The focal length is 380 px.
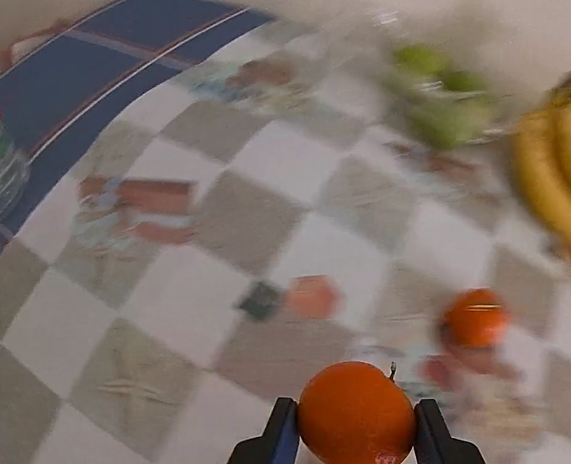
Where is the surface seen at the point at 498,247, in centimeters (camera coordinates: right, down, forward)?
(16.3, 0.7, 26.0)

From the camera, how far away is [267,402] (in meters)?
0.189

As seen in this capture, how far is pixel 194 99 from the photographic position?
0.310 meters

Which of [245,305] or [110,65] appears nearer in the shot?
[245,305]

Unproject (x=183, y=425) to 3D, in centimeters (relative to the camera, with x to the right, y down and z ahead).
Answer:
(-5.7, 9.8, 17.7)

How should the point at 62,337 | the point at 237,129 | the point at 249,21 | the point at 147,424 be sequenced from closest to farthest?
the point at 147,424 → the point at 62,337 → the point at 237,129 → the point at 249,21

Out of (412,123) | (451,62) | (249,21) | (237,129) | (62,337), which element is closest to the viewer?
(62,337)

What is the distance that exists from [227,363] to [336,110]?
0.767 feet

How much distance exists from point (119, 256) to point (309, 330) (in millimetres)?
130

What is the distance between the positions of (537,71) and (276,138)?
29.1cm

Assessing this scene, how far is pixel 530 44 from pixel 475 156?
153 mm

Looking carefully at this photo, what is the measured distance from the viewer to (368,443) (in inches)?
3.72

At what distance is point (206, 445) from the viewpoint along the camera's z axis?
6.78 inches

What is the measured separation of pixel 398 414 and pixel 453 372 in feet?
0.430

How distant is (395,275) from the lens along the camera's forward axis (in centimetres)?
23.9

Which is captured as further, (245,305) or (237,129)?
(237,129)

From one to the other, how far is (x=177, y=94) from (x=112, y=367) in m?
0.227

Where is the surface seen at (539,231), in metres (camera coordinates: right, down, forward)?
(0.217, -0.010, 0.277)

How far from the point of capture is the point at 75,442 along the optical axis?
0.538 feet

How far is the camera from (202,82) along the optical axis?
330 mm

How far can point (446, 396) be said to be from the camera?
196mm

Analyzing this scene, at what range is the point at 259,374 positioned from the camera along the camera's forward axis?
197 mm

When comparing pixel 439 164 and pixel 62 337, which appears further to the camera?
pixel 439 164
